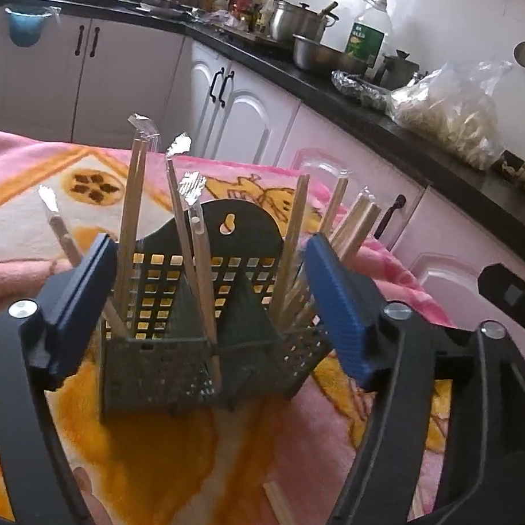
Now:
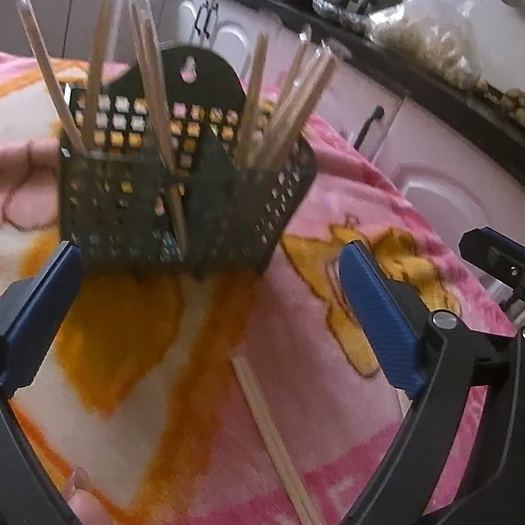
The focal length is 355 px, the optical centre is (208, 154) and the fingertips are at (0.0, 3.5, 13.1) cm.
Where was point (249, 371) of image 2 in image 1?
[279, 493]
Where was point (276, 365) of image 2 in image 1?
[303, 483]
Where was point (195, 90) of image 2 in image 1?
[233, 240]
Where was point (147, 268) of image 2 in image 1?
[184, 407]
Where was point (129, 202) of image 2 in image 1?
[171, 368]
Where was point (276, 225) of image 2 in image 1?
[308, 363]
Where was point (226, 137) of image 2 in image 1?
[261, 280]
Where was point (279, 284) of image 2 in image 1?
[306, 407]
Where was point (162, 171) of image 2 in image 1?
[205, 347]
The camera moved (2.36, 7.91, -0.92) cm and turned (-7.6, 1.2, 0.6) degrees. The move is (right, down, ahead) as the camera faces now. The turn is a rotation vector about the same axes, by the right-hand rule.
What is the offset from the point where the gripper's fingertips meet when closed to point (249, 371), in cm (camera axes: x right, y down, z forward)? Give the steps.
Match in image 1: (279, 493)
Lens distortion: too large to triangulate
Estimated depth ≈ 21.2 cm
Right of the camera ≈ 2.8 cm
Down from the camera ≈ 15.0 cm
Offset = (right, down, depth) − fingertips = (2.8, 15.0, 21.2) − (0.0, 3.5, 13.1) = (2.8, 11.5, 8.1) cm
Between the fingers? no
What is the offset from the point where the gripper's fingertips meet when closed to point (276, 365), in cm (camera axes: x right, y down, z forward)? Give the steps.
Match in image 1: (303, 483)
Lens distortion: too large to triangulate
Estimated depth ≈ 22.2 cm
Right of the camera ≈ 4.9 cm
Down from the camera ≈ 15.3 cm
Offset = (right, down, depth) − fingertips = (4.9, 15.3, 22.2) − (0.0, 3.5, 13.1) = (4.9, 11.8, 9.1) cm
Between the fingers? no
